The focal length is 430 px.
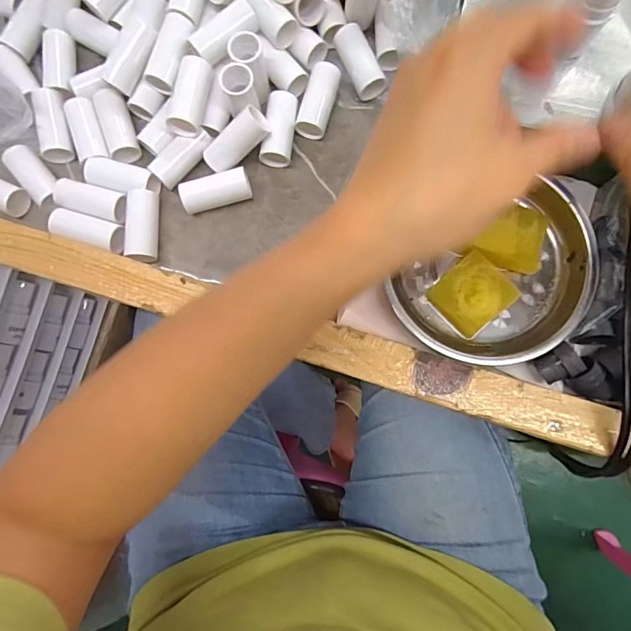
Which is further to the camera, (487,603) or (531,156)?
(487,603)

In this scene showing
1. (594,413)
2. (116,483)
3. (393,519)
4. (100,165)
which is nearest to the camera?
(116,483)

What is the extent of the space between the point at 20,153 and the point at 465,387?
1.096 feet

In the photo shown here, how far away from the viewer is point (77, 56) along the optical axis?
1.044 ft

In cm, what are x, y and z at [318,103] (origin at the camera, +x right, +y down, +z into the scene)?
(0.2, -14.6, 29.5)

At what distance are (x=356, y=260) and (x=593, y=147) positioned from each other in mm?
119

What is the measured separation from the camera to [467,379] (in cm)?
26.0

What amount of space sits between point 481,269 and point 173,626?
340mm

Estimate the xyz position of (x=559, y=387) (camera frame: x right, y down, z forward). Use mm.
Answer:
(156, 46, 275)

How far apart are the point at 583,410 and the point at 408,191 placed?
0.611 feet

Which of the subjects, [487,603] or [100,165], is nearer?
[100,165]

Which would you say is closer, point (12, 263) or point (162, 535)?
point (12, 263)

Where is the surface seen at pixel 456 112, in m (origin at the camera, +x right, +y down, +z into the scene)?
(0.053, -0.076, 0.161)

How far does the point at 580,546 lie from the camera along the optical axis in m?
0.860

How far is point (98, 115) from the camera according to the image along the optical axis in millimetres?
298

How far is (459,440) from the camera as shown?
14.93 inches

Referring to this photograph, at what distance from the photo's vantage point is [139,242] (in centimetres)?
28.9

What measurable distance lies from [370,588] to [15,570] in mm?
222

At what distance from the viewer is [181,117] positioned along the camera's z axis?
0.887ft

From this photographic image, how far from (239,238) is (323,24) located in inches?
6.25

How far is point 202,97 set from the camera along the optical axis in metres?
0.283

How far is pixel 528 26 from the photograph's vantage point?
17.1cm

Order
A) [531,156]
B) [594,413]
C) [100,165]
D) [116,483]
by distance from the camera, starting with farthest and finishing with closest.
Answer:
[100,165] > [594,413] > [116,483] > [531,156]
